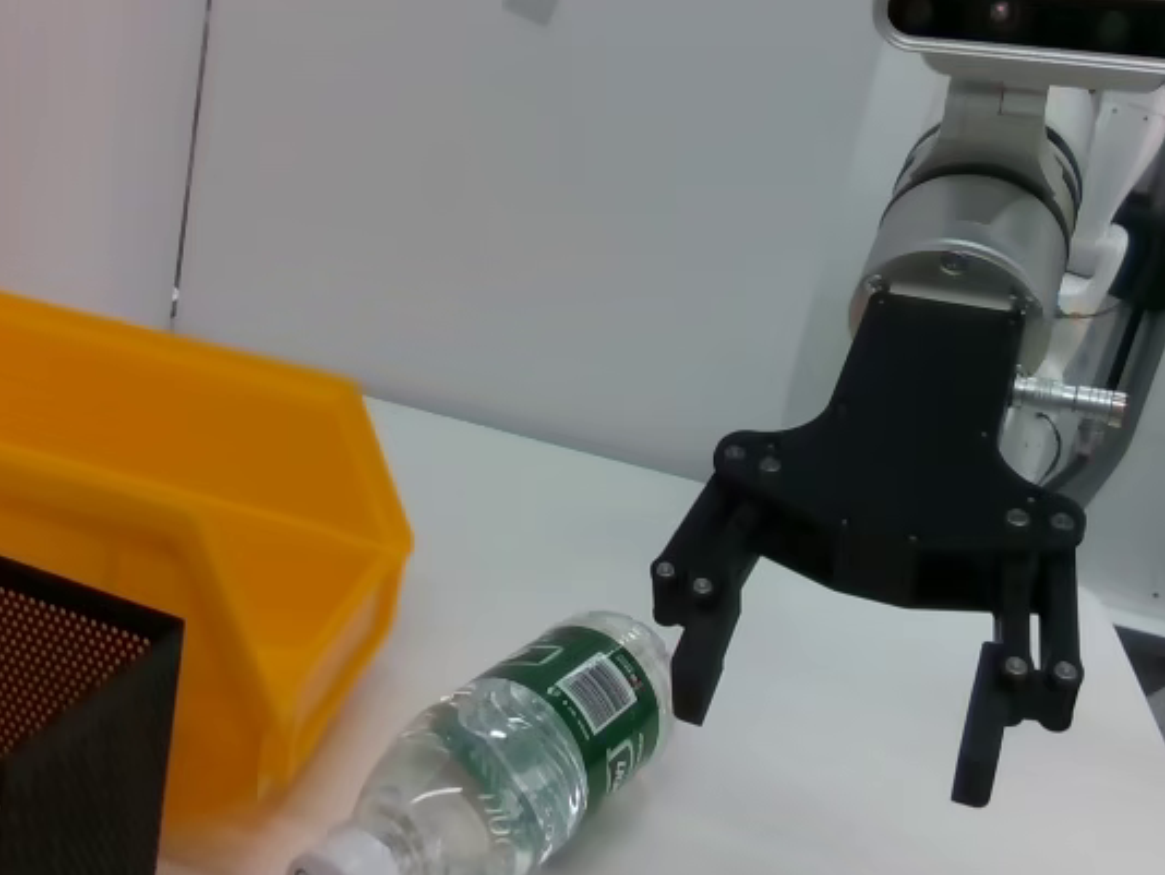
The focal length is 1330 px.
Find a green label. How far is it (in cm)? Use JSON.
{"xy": [583, 675], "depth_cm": 45.0}
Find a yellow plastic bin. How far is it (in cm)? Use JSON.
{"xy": [199, 481], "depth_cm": 51.9}
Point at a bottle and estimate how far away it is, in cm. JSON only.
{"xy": [496, 775], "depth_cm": 40.4}
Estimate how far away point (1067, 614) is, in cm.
32.5
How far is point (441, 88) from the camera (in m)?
0.80
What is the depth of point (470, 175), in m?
0.81
